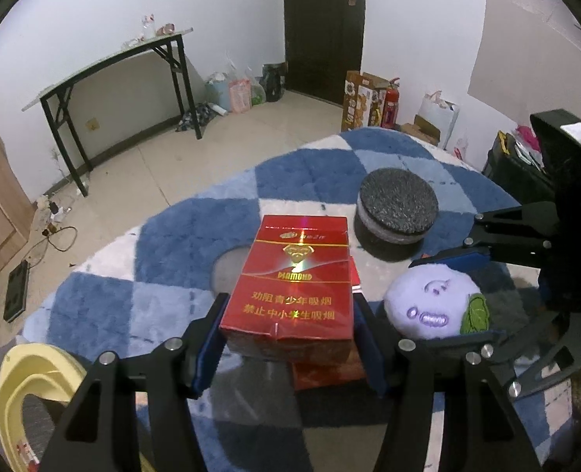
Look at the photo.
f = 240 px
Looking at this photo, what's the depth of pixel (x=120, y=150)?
Around 135.6 cm
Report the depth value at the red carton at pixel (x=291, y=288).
Around 10.1 cm
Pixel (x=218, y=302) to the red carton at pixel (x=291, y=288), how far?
Around 3.3 cm
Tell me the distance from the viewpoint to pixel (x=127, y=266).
Around 19.9 cm
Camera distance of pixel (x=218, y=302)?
Around 10.1 cm
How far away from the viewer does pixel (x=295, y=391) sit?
Around 14.5 cm
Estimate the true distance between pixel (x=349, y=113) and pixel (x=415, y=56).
Around 59.7 cm
